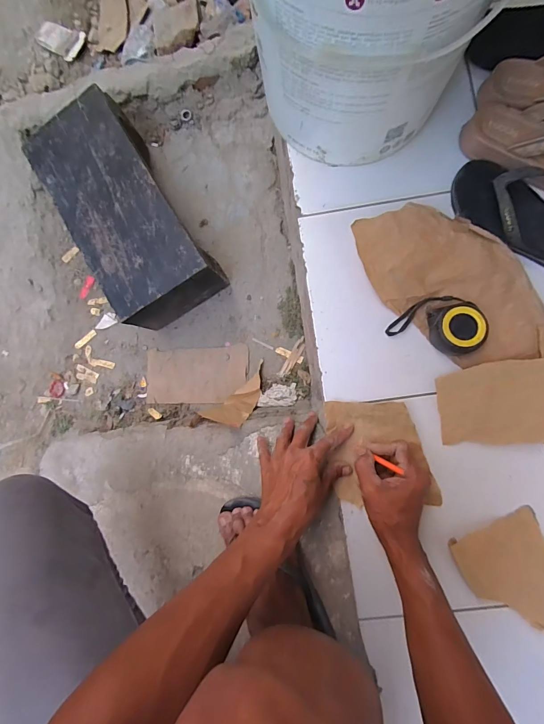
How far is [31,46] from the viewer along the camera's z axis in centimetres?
81.6

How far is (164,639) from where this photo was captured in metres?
0.306

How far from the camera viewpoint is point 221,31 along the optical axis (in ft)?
2.408

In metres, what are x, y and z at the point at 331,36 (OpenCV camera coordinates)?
(0.060, -0.324, 0.354)

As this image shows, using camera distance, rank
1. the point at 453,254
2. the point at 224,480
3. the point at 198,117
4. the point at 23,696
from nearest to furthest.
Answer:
the point at 23,696
the point at 453,254
the point at 224,480
the point at 198,117

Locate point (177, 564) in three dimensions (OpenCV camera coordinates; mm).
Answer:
(-167, 357, 629)

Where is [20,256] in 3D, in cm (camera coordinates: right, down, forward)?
(-56.3, -23.6, 79.9)

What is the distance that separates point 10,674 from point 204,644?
0.704ft

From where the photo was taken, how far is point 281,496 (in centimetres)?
45.4

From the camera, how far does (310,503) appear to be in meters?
0.449

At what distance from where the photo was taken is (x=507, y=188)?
495 mm

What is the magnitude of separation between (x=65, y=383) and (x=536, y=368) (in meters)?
0.897

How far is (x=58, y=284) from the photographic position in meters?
0.819

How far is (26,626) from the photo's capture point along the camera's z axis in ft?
1.228

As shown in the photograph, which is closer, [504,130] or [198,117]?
[504,130]

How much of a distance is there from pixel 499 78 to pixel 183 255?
54.5cm

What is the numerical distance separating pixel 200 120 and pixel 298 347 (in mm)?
551

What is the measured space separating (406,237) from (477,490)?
37.4 cm

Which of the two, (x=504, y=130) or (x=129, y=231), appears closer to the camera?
(x=504, y=130)

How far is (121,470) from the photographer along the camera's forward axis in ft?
2.276

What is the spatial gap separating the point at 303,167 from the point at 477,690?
0.675m

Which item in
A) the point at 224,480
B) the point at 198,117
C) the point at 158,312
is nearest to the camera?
the point at 224,480

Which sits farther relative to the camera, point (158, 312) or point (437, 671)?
point (158, 312)
